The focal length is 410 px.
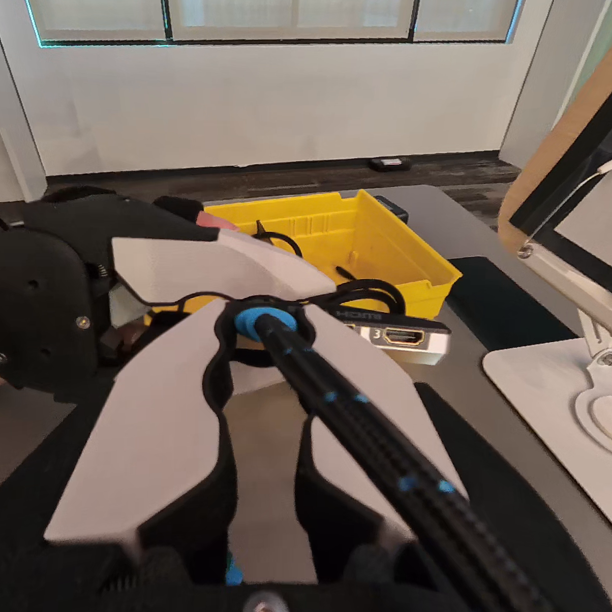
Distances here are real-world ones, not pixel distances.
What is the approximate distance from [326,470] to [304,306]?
0.063 meters

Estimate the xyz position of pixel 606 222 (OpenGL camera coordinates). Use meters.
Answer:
(0.215, 0.058, -0.324)

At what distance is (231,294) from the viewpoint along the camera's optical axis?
167 millimetres

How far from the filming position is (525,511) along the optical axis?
0.068 meters

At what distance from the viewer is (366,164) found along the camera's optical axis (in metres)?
3.200

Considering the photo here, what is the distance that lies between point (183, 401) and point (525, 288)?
58.1cm

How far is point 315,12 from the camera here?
261.9 centimetres

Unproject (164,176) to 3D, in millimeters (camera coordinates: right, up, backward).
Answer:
(-987, 873, -2781)

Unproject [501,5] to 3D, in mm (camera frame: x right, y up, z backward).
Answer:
(1242, 1931, -2926)

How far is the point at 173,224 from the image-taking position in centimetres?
15.4

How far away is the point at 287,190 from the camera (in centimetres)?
273.1

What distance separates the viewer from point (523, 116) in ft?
10.594

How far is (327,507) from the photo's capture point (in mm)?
69

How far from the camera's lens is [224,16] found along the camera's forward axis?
2489mm

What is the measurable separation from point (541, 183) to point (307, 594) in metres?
0.408
